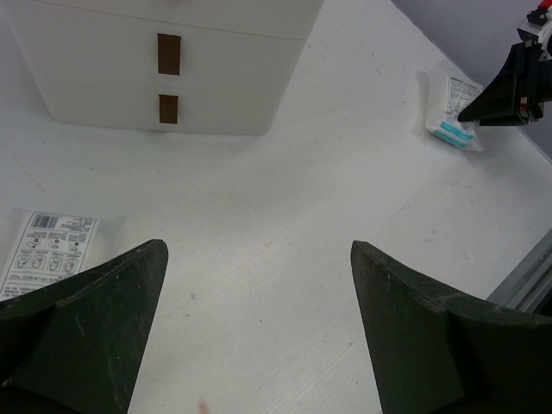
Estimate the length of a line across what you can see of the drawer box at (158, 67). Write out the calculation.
Actual size ≈ 26.2 cm
Edges: (28, 67), (295, 67)
Size in pixels = 295 − 28 = 267 px
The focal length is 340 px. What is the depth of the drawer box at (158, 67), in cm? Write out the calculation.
Distance from the camera = focal length × actual size ÷ size in pixels = 340 × 26.2 ÷ 267 = 33.4 cm
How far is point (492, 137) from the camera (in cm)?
58.9
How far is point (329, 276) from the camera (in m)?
0.39
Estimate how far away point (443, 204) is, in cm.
49.0
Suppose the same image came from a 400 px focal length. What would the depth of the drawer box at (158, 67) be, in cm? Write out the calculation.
Distance from the camera = focal length × actual size ÷ size in pixels = 400 × 26.2 ÷ 267 = 39.3 cm
